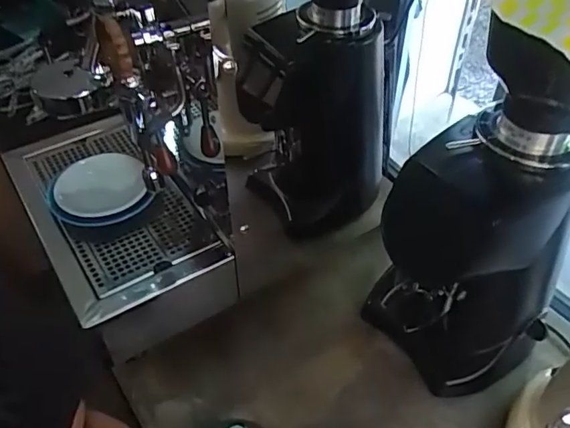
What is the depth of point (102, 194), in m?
0.79
